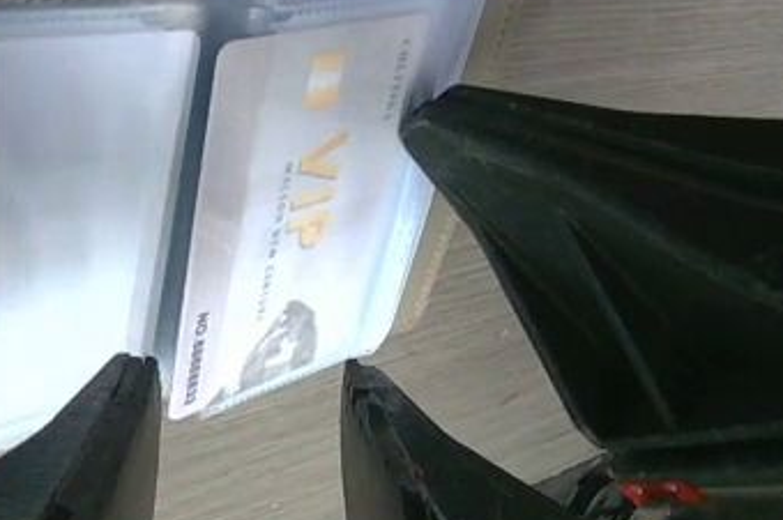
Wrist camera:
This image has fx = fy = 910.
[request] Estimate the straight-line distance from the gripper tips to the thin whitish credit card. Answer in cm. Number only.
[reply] 5.0
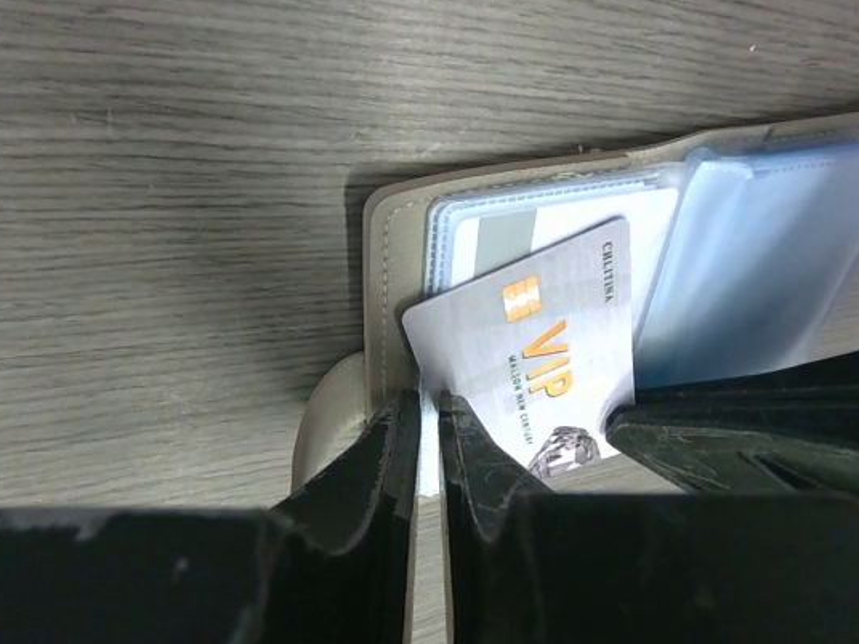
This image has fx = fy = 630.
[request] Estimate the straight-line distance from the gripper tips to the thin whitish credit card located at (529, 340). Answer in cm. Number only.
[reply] 2.9
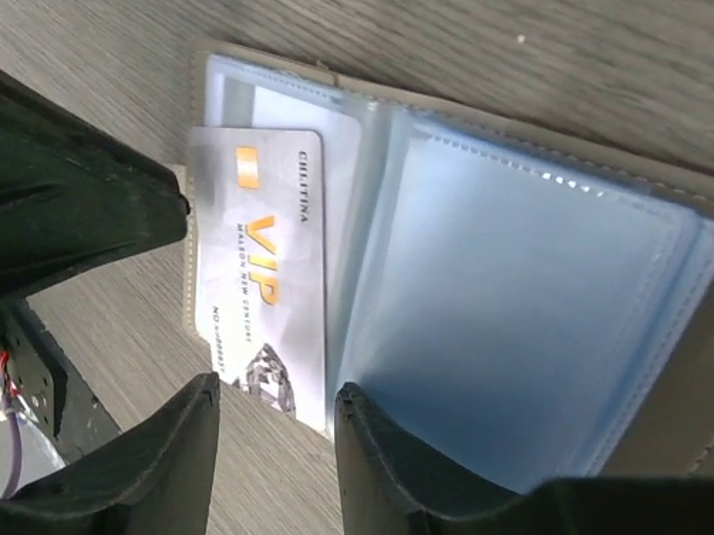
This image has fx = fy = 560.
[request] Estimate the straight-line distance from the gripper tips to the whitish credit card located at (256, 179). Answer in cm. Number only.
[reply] 5.7
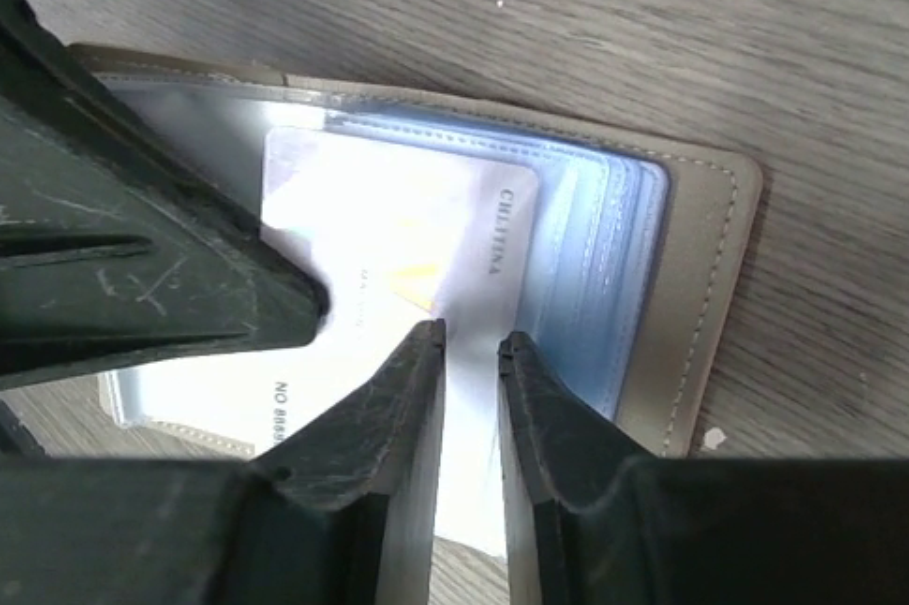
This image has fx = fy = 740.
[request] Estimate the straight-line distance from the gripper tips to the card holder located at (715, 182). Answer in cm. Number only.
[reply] 5.7
